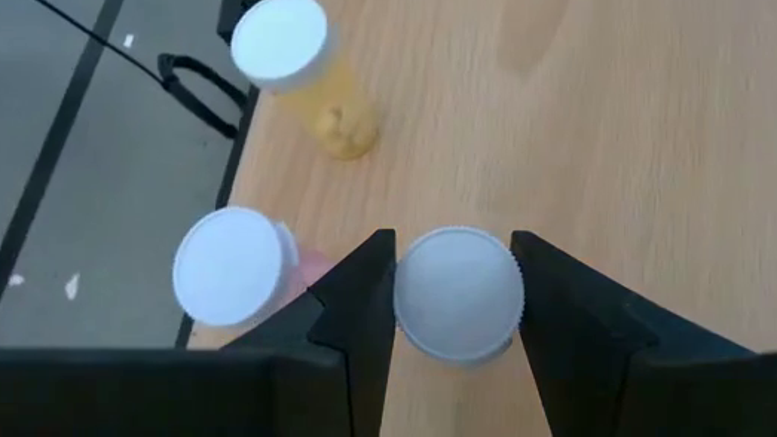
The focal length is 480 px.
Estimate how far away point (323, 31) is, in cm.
12.1
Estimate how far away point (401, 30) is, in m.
0.189
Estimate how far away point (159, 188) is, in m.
1.170
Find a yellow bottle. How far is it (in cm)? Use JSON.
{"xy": [288, 58], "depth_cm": 11.9}
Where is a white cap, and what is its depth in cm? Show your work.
Position in the image: (459, 284)
Edges: (459, 228), (459, 363)
Size in the image = 363 - 228 = 135 px
Actual size: about 2.6 cm
Distance from the camera = focal length * actual size / size in the image = 480 * 2.6 / 135 = 9.2 cm
